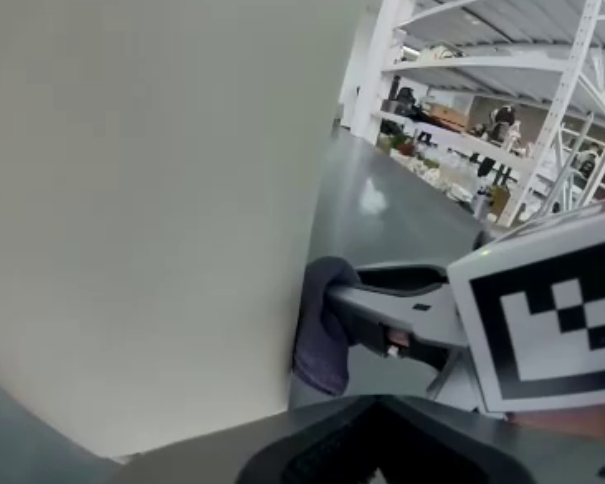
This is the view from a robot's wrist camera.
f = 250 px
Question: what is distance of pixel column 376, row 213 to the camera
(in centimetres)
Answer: 79.7

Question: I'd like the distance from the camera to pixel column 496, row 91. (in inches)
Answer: 51.8

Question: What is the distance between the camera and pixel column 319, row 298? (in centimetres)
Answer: 18.0

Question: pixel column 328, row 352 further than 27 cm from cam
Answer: No.

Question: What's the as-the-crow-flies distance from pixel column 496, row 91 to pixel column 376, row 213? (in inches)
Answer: 62.3

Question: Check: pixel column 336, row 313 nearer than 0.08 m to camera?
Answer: No.

